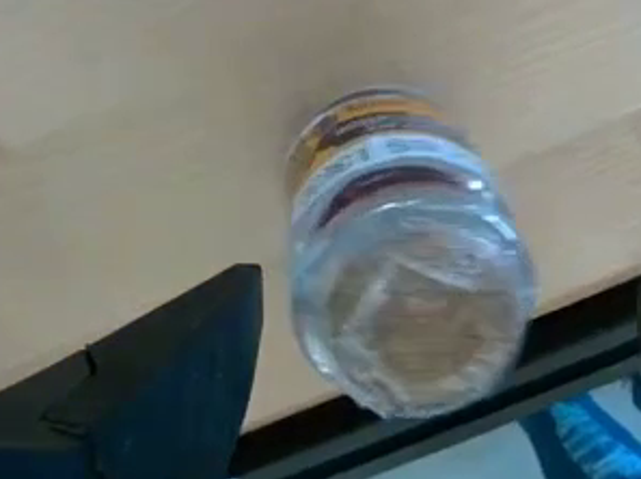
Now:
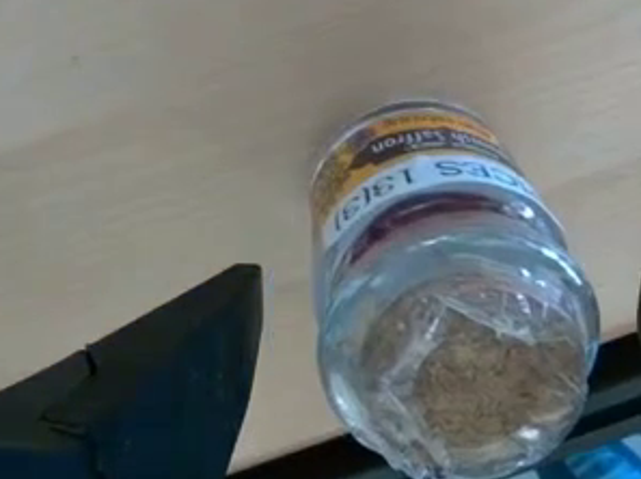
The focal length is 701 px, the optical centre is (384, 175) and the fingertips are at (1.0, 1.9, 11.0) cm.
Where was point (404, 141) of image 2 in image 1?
[363, 124]
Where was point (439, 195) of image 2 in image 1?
[391, 169]
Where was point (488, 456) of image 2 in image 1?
[442, 390]
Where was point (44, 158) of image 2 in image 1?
[55, 150]
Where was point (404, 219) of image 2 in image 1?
[361, 190]
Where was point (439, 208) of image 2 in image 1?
[391, 180]
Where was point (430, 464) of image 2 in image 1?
[392, 401]
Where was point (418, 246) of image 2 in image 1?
[373, 213]
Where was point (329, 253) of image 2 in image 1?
[297, 224]
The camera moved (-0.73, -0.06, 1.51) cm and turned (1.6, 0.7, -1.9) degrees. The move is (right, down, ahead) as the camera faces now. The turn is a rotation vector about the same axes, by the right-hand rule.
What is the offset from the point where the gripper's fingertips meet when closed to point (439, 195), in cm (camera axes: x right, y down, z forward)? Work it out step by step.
Same point in image 1: (391, 169)
Lens distortion: small
With the camera's turn undone = (391, 169) rotated by (-1.6, -0.7, 1.9) degrees = (382, 189)
Disparity in x = 382 − 439 = -57 px
Pixels from centre = 382 − 384 = -2 px
Depth = (focal length × move right − pixels from centre × move ahead) ÷ disparity = (701 × (-0.73) − (-2) × 1.51) ÷ (-57) = (-511.73 − (-3.02)) ÷ (-57) = -508.71 ÷ (-57) = 8.9 cm
Right of the camera = (x − centre x) × depth ÷ focal length = (439 − 384) × 8.9 ÷ 701 = 0.7 cm
Down from the camera = (y − centre y) × depth ÷ focal length = (195 − 175) × 8.9 ÷ 701 = 0.3 cm
Offset = (right, down, depth) − fingertips = (0.7, 0.3, 8.9) − (1.0, 1.9, 11.0) = (-0.3, -1.6, -2.1) cm
Is that point where the fingertips would close? no
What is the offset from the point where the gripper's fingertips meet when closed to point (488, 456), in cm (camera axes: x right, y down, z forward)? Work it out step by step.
Same point in image 1: (442, 390)
Lens distortion: small
With the camera's turn undone = (442, 390) rotated by (-1.6, -0.7, 1.9) degrees = (426, 413)
Disparity in x = 426 − 488 = -62 px
Pixels from centre = 426 − 384 = 42 px
Depth = (focal length × move right − pixels from centre × move ahead) ÷ disparity = (701 × (-0.73) − 42 × 1.51) ÷ (-62) = (-511.73 − 63.42) ÷ (-62) = -575.15 ÷ (-62) = 9.3 cm
Right of the camera = (x − centre x) × depth ÷ focal length = (488 − 384) × 9.3 ÷ 701 = 1.4 cm
Down from the camera = (y − centre y) × depth ÷ focal length = (456 − 175) × 9.3 ÷ 701 = 3.7 cm
Offset = (right, down, depth) − fingertips = (1.4, 3.7, 9.3) − (1.0, 1.9, 11.0) = (0.4, 1.8, -1.7) cm
Is that point where the fingertips would close? maybe
